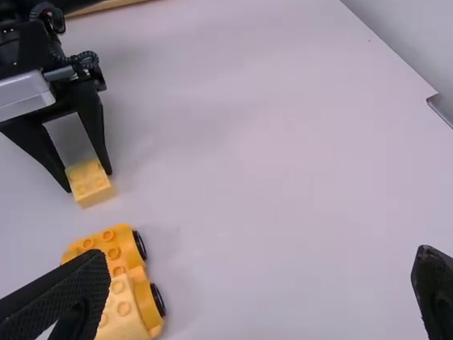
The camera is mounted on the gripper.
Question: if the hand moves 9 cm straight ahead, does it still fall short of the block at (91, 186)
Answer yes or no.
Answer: yes

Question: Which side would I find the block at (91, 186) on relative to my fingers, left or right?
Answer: left

